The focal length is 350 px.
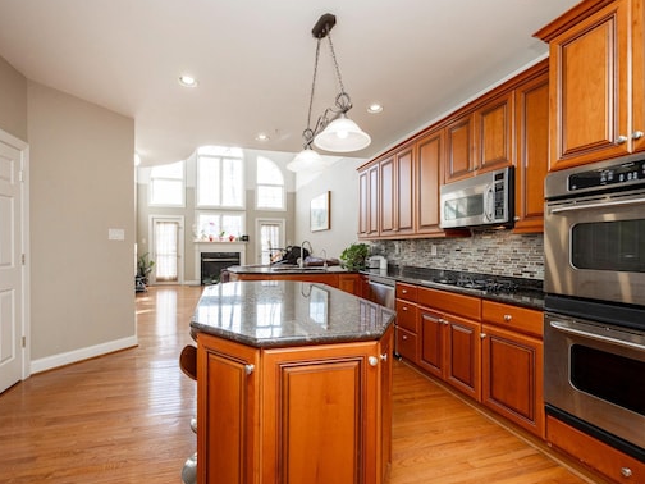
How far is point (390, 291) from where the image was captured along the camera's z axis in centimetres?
344

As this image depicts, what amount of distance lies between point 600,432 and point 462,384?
0.93 metres

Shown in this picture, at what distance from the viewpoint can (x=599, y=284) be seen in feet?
5.29

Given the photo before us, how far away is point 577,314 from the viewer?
5.58ft

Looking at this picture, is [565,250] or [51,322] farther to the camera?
[51,322]

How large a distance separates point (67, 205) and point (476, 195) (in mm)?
3651

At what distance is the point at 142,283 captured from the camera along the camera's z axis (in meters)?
8.52

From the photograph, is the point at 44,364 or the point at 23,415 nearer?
the point at 23,415

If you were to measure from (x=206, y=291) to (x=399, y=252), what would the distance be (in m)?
2.77

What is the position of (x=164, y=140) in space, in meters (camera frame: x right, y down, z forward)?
(-2.07, -1.32, 4.50)

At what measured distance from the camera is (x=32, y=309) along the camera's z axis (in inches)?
116

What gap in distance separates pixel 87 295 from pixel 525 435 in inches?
152

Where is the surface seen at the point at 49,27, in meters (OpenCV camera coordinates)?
(-1.78, -1.39, 2.23)

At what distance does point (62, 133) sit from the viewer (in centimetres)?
322

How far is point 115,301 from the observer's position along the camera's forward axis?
3.68m

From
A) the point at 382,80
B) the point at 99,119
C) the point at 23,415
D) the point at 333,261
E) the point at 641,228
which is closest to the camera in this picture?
the point at 641,228

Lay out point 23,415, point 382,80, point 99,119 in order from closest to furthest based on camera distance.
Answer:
point 23,415 < point 382,80 < point 99,119

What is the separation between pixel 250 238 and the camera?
10.7 metres

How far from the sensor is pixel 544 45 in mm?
2457

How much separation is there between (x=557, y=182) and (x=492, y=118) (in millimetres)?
997

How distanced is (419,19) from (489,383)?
2323 millimetres

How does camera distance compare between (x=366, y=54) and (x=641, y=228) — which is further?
(x=366, y=54)

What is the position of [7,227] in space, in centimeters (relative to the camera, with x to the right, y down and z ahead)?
(-249, -11, 266)
